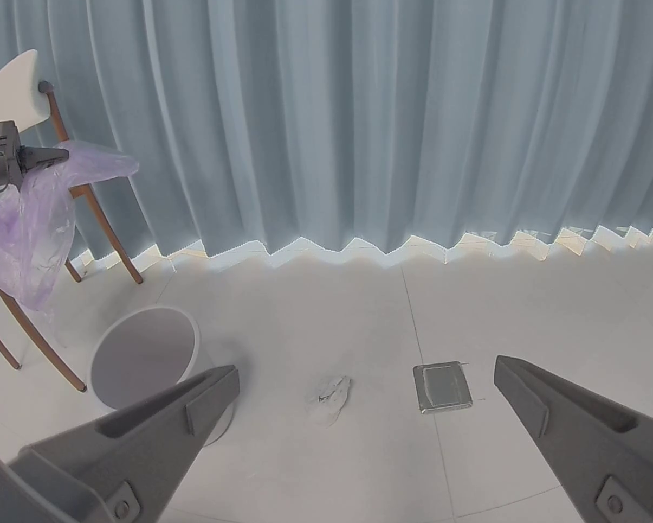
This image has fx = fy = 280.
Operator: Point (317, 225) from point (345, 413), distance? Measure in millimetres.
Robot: 557 millimetres
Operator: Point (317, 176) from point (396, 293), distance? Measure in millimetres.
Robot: 407 millimetres
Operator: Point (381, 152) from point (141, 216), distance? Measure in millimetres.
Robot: 876 millimetres
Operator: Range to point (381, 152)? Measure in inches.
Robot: 27.6 inches
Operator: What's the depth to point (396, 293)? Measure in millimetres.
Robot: 804 millimetres
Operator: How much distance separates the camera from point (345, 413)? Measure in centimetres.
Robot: 56.6 centimetres
